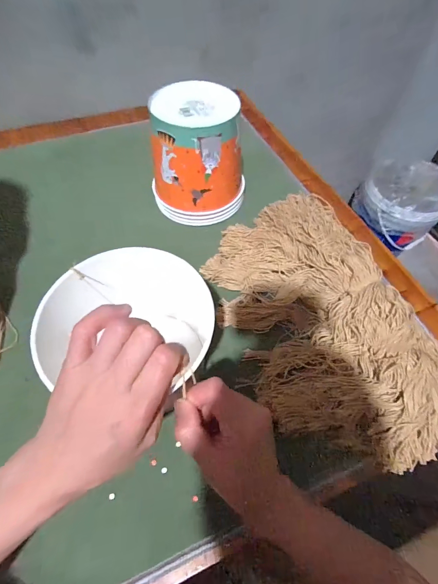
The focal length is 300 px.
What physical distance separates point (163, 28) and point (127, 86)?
0.139 meters

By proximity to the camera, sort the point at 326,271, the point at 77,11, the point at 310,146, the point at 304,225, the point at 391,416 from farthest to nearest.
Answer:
the point at 310,146 > the point at 77,11 > the point at 304,225 > the point at 326,271 > the point at 391,416

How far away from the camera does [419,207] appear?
3.343ft

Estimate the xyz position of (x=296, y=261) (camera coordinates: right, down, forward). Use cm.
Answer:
(11.0, -4.2, 41.8)

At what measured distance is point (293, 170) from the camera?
0.609 meters

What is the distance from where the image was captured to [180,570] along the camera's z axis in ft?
0.950

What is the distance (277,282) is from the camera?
415mm

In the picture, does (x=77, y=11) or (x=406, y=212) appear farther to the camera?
(x=406, y=212)

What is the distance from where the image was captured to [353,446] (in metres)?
0.314

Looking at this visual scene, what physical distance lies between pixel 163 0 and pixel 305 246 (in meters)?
0.623

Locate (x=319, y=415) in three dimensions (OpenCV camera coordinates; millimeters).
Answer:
(112, 137, 326)

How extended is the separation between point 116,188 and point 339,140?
865 millimetres

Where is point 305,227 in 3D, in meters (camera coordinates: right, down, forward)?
(0.125, -0.092, 0.429)

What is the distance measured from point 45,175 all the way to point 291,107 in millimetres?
858

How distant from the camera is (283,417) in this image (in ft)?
1.077

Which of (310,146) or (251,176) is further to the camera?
(310,146)

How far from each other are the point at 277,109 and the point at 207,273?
2.927 feet

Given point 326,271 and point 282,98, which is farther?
point 282,98

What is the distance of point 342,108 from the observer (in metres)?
1.040

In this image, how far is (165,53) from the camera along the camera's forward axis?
682 mm

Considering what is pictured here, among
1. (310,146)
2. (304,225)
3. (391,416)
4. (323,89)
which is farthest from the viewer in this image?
(310,146)

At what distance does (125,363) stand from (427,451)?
1.078ft

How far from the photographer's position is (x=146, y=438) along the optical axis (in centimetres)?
21.4
